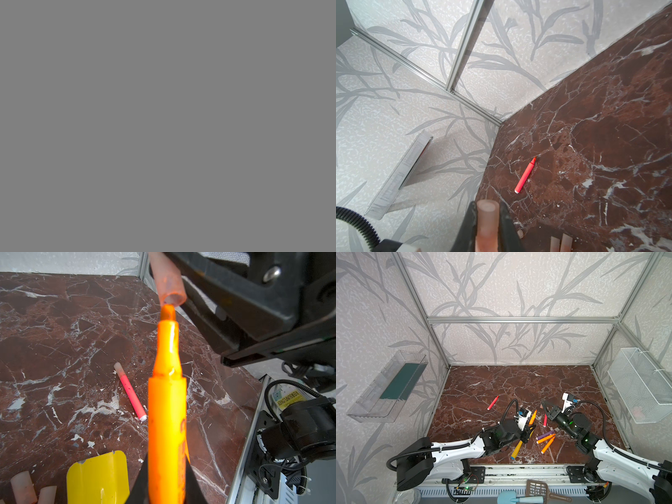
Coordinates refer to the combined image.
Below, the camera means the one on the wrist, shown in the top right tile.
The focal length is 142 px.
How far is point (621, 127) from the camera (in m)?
0.275
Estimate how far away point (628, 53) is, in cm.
34.0
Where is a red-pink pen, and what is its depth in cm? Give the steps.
Pixel: (526, 174)
Opposite edges: (516, 192), (536, 156)
Apparent size = sqrt((536 - 516)^2 + (192 - 156)^2) = 41 px
Physical size: about 12.3 cm
Distance from the camera = focal length * physical size / apparent size = 142 * 12.3 / 41 = 42.6 cm
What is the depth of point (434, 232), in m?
0.658
